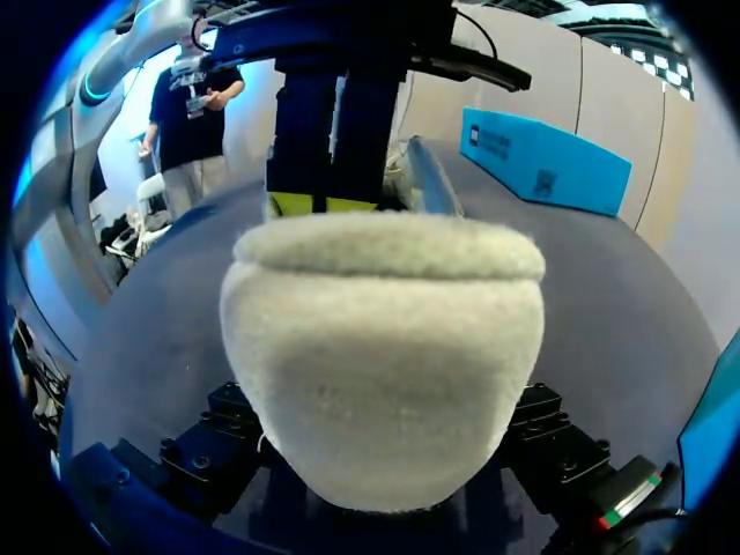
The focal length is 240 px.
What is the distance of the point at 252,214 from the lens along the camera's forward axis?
31.0 cm

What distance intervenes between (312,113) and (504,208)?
0.319 metres

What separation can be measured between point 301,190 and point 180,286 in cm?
22.1

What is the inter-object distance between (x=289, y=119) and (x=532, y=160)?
0.380 m

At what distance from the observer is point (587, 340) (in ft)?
0.474

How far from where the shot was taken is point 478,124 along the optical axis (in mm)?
458

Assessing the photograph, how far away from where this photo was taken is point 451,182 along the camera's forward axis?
1.281 ft

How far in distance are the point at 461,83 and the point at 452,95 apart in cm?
12.6

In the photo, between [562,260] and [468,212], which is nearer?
[562,260]

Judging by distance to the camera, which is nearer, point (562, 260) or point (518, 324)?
point (518, 324)

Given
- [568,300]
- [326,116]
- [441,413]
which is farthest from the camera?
[568,300]

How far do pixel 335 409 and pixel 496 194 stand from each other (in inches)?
16.12

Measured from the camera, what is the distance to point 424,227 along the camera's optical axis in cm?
4.6

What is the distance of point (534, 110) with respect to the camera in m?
1.185

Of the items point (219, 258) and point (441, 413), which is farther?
point (219, 258)

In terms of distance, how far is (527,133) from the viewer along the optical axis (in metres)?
0.289

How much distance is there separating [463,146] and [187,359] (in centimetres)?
71.5

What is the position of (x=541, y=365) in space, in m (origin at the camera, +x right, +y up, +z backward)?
(0.106, -0.056, -0.135)

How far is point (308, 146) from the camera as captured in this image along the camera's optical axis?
0.081 metres

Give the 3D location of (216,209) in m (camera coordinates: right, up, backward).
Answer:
(-0.302, 0.133, -0.343)

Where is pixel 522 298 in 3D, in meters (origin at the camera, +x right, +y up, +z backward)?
(0.029, -0.003, -0.047)

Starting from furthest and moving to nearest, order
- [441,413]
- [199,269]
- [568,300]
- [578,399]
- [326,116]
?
[199,269], [568,300], [578,399], [326,116], [441,413]

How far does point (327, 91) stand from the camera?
6.7 cm
